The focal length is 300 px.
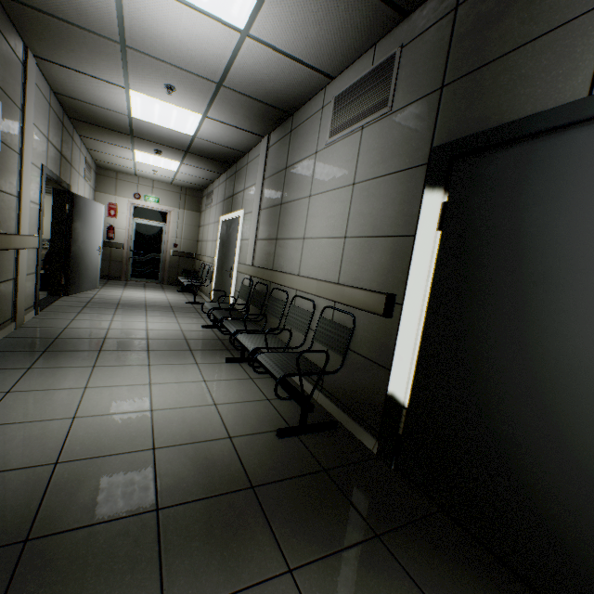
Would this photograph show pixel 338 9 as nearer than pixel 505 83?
No

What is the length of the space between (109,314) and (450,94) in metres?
5.56

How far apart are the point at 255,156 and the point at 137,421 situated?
15.4 ft

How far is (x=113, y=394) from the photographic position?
251 centimetres

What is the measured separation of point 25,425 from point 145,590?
4.93ft

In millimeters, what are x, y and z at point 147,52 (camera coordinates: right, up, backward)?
(-1588, 2591, -3146)

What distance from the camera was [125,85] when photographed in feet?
12.9

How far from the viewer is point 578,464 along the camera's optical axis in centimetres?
121

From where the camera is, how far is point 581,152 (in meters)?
1.28

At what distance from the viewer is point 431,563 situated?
4.61 ft

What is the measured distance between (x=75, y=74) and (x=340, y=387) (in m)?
5.00

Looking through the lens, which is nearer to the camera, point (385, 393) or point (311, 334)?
point (385, 393)

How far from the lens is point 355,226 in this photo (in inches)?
105

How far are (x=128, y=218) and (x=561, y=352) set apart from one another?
1060 cm

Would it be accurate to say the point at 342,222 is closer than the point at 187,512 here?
No

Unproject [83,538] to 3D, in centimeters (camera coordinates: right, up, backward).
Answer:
(-93, -105, -129)

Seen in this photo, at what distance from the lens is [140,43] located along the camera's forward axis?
3.02 m

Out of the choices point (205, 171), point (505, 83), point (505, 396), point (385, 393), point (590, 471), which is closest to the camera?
point (590, 471)

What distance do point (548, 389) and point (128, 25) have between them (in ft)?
14.0

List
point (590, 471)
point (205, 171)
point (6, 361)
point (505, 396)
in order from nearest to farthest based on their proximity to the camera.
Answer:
point (590, 471) → point (505, 396) → point (6, 361) → point (205, 171)

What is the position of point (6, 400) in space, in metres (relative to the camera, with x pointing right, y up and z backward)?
(-2.17, -0.77, -2.21)

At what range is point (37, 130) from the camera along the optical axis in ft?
12.9

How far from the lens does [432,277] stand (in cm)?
188
